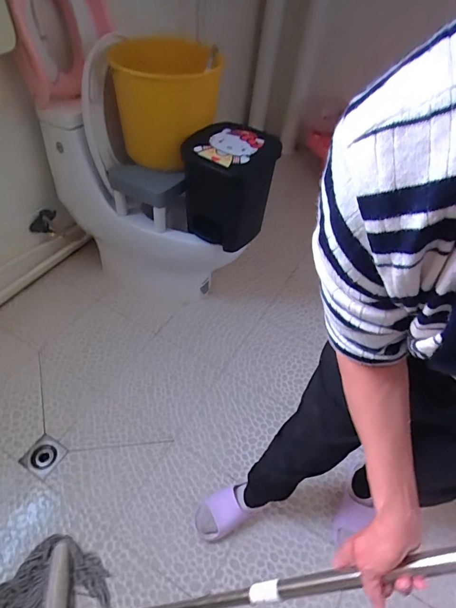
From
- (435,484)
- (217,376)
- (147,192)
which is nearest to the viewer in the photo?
(435,484)

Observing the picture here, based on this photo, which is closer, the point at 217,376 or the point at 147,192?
the point at 147,192

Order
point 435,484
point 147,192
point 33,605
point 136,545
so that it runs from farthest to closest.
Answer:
point 147,192 → point 136,545 → point 33,605 → point 435,484

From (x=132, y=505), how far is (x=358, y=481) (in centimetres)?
67.5

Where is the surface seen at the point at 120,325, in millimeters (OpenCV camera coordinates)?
(-440, 86, 1540)

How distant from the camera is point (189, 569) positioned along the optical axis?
1.01 m

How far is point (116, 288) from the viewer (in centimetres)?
151.7

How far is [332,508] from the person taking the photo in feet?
3.73

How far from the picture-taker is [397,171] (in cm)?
19.6

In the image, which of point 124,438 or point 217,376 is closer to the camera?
point 124,438

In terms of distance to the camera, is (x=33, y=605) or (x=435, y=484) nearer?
(x=435, y=484)

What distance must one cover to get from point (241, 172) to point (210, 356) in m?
0.70

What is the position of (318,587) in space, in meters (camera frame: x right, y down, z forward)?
(0.125, 0.392, 0.520)

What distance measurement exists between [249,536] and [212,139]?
1150mm

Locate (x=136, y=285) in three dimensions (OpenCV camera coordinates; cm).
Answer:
(-35.5, -7.1, 145.5)

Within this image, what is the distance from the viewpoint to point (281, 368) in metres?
1.47

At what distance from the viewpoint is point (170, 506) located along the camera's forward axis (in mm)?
1104

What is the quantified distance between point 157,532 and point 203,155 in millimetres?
1084

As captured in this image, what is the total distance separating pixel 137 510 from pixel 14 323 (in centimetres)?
88.9

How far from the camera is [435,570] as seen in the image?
1.426ft

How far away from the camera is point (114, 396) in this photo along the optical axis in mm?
1330

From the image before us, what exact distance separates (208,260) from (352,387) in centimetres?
106.2

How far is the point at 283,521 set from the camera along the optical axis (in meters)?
1.11
